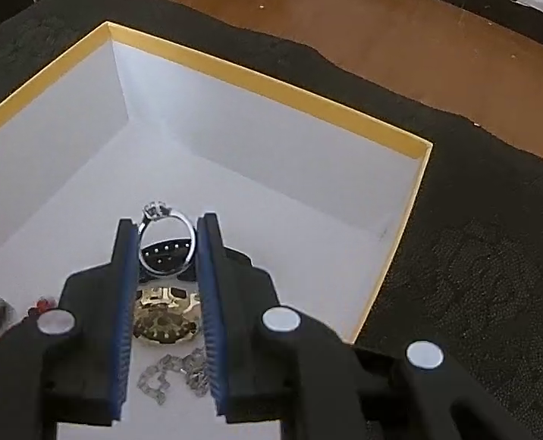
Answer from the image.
Where along the depth axis is the watch at pixel column 167, row 316, counting from the camera, in meters? Tell me briefly.
Looks like 0.260 metres.

Is the box at pixel column 318, row 104 or the surface at column 356, row 35 the nearer one? Tell me briefly.
The nearer one is the box at pixel column 318, row 104.

Need depth of the surface at column 74, row 253 from the camera. In meters, please. Tell me briefly.
Maybe 0.309 metres.

Identify the one closer to the camera: the surface at column 456, row 42 or the surface at column 99, row 116. Tell me briefly.
The surface at column 99, row 116 is closer.

